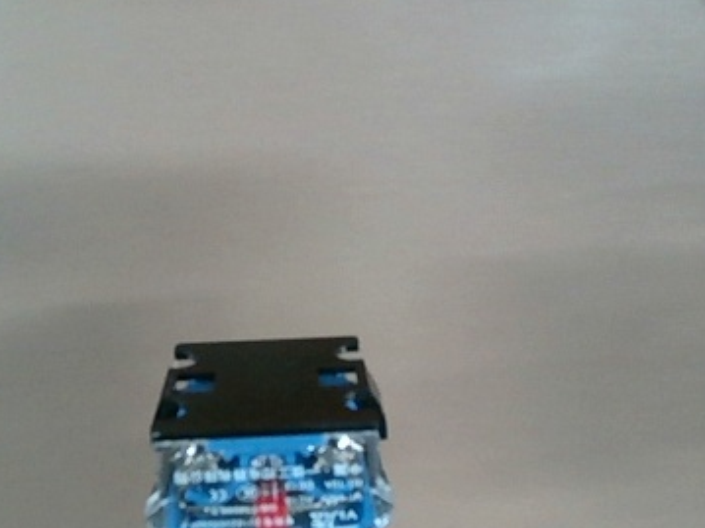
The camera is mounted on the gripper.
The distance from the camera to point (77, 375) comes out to 9.6 inches.
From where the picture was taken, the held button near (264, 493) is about 4.5 inches away.
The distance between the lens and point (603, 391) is 10.1 inches.
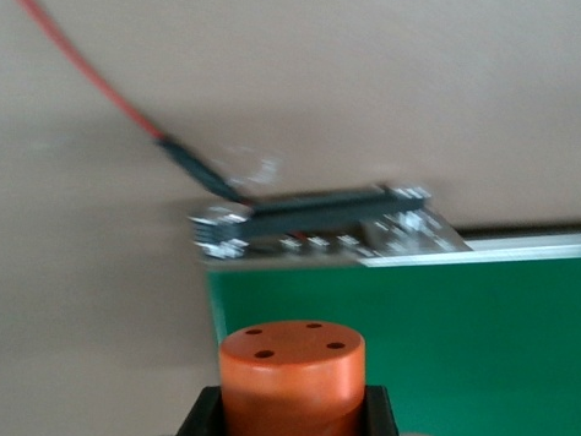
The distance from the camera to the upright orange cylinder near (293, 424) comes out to 4.8 inches.
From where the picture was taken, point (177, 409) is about 13.7 inches away.
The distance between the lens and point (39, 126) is 11.2 inches.
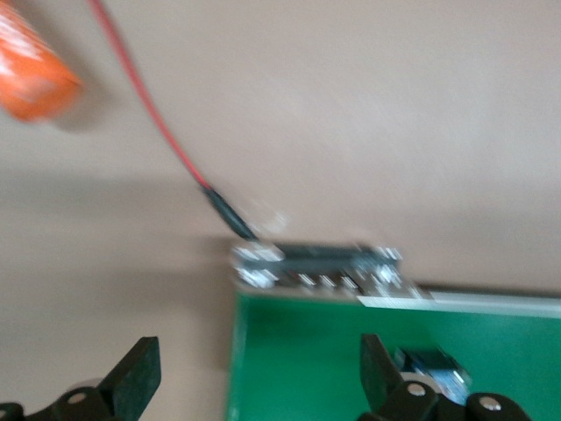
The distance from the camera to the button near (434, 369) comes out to 8.6 inches.
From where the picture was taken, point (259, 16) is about 9.6 inches away.
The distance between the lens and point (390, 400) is 3.9 inches.
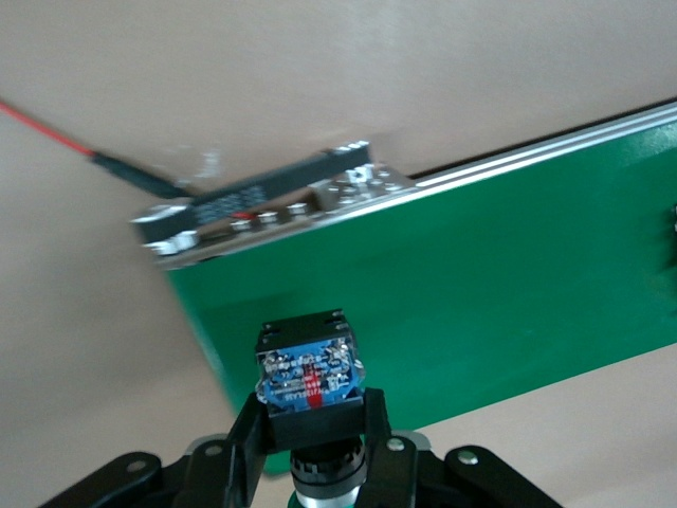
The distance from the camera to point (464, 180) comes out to 8.0 inches.
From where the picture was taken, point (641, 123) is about 8.3 inches away.
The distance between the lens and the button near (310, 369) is 5.4 inches.
